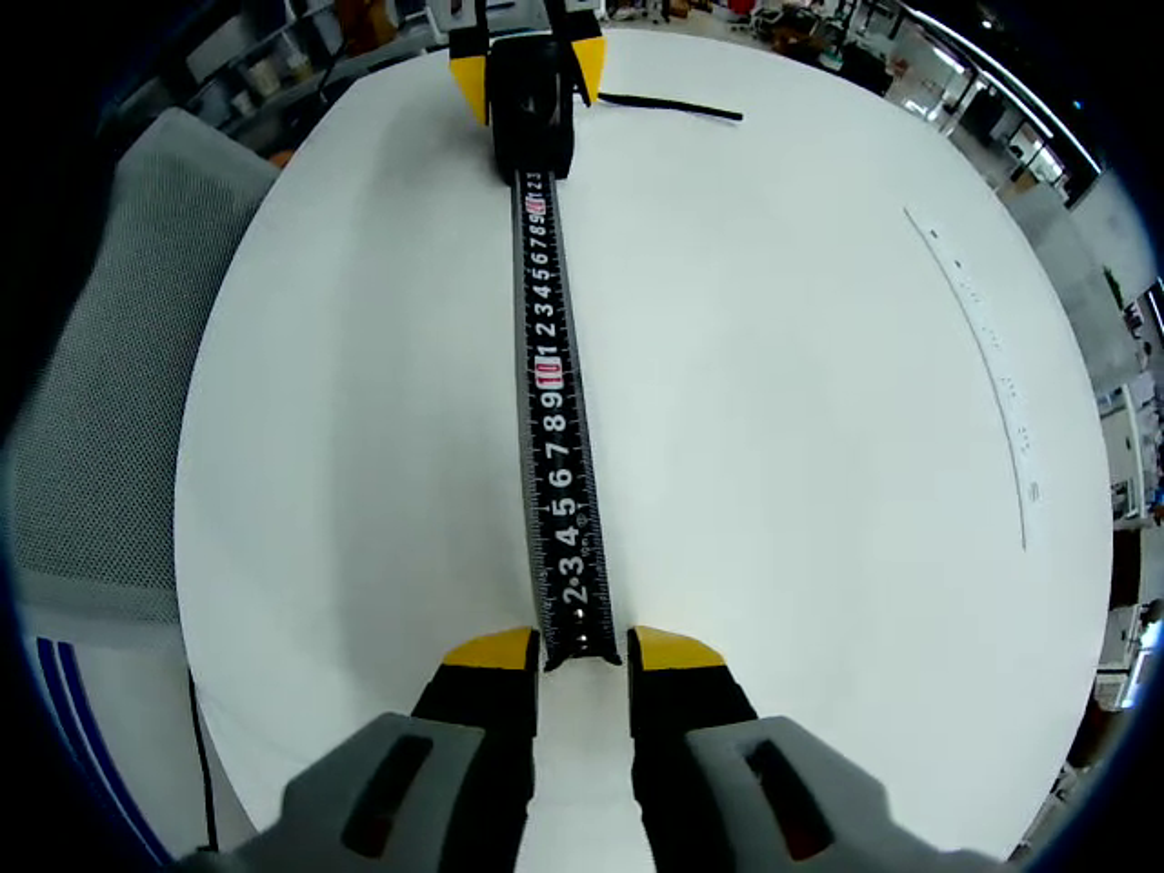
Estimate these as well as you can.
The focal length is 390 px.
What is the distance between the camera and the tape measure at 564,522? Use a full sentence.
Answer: As far as I can tell, the tape measure at 564,522 is 124mm from the camera.
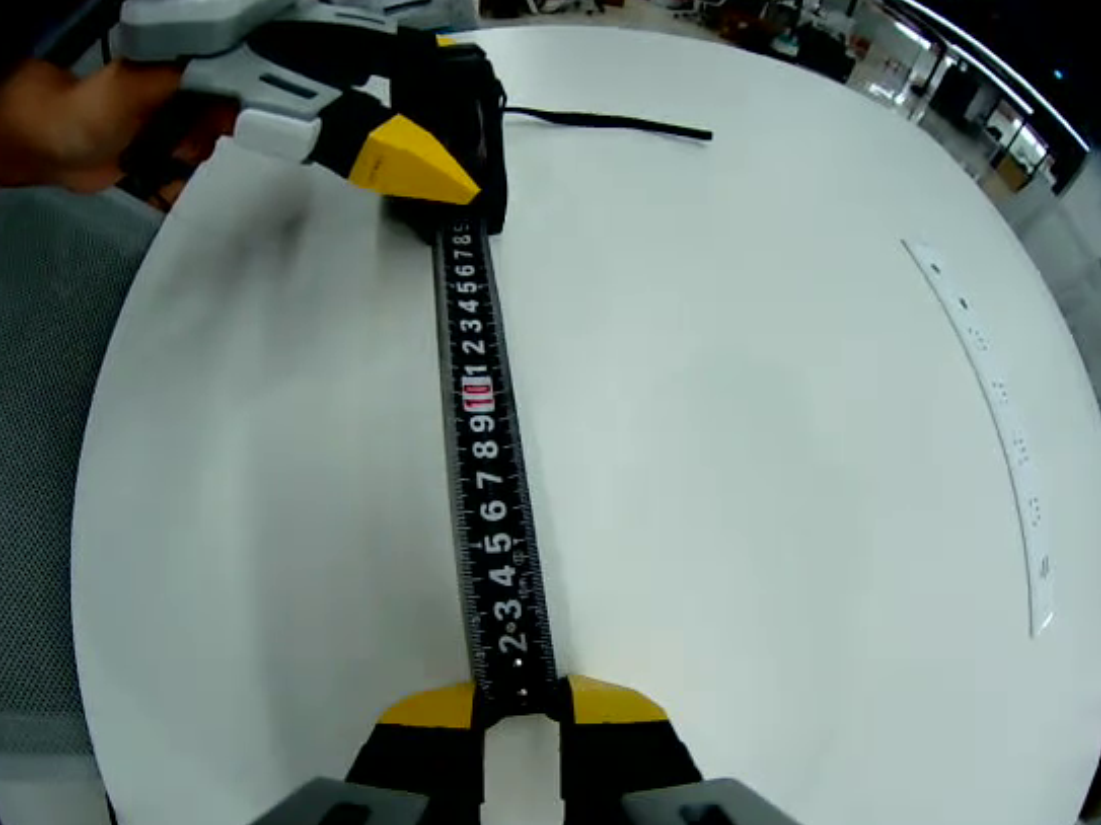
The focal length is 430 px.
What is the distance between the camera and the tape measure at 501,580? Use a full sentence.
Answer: As far as I can tell, the tape measure at 501,580 is 122mm from the camera.
